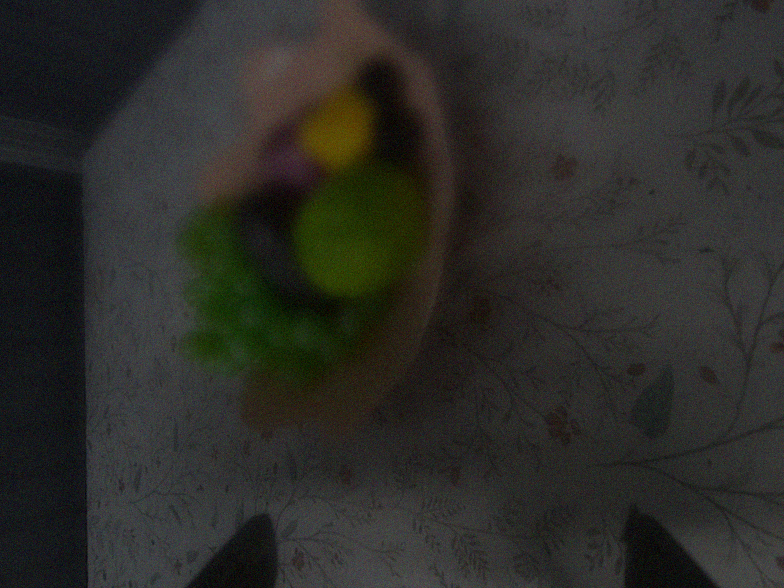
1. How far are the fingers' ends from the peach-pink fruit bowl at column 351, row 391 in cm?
Around 21.7 cm, I'd say.
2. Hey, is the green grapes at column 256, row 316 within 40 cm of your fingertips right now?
yes
